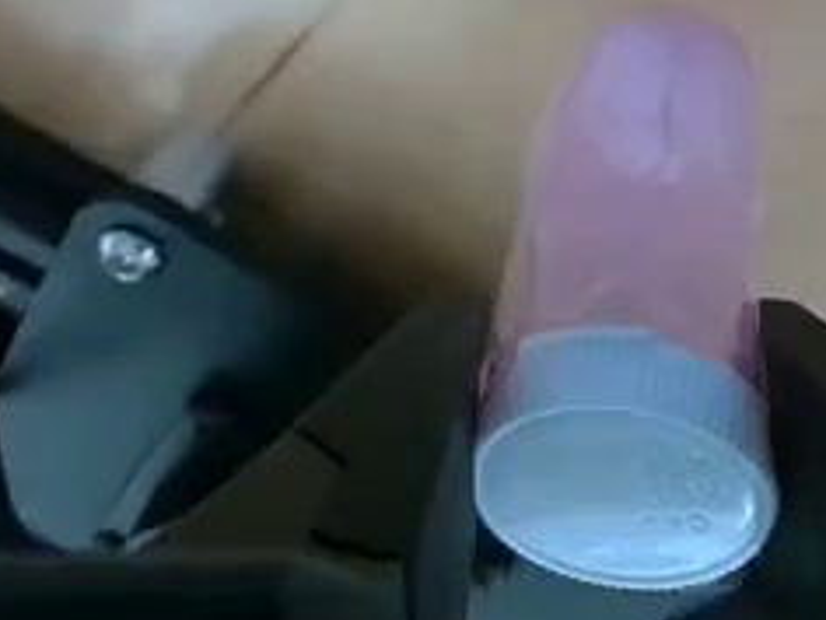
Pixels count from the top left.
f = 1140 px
Query: Should the pink medicine bottle seen at 624,310 be moved right or left so that it lands in the horizontal middle of the photo?
Result: Left.
Query: Hey, can you tell me if the pink medicine bottle seen at 624,310 is narrower than 10 mm?
Result: No.
